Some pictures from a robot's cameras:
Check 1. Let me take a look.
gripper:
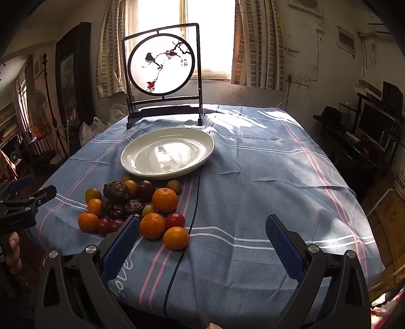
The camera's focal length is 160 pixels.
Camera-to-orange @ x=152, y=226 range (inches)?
8.4
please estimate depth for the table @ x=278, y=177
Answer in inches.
13.1
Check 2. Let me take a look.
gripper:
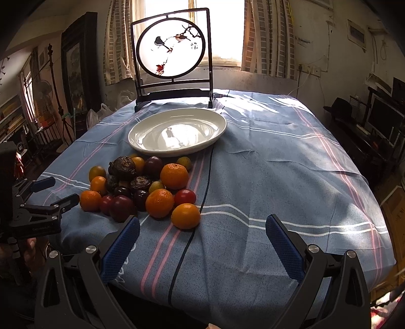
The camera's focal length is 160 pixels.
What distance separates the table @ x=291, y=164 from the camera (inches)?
11.3
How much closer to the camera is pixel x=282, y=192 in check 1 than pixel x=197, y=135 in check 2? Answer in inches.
3.7
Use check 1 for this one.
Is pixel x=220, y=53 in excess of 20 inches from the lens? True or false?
true
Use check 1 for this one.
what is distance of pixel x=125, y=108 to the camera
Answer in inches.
52.5
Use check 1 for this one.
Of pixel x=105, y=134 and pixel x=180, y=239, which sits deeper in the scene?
pixel x=105, y=134
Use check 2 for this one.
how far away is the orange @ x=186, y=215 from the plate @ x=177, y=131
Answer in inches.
11.1
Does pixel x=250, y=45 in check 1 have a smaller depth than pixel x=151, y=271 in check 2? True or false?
false
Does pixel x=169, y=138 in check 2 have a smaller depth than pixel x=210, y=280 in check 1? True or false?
false
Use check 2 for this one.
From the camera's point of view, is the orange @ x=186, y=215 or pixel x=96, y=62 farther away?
pixel x=96, y=62
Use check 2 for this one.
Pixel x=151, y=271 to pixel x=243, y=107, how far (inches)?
24.3
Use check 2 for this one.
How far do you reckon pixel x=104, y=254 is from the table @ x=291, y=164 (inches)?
13.0
